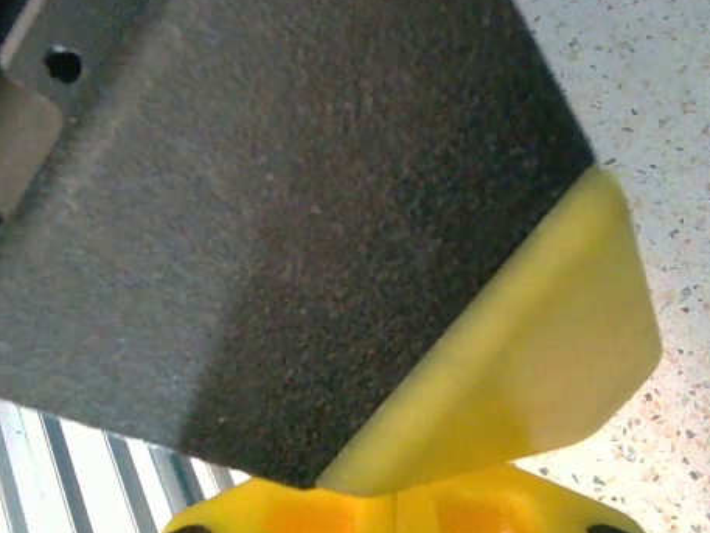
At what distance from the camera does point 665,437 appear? 199 mm
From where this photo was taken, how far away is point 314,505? 73 mm
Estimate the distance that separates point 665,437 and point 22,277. 207 mm
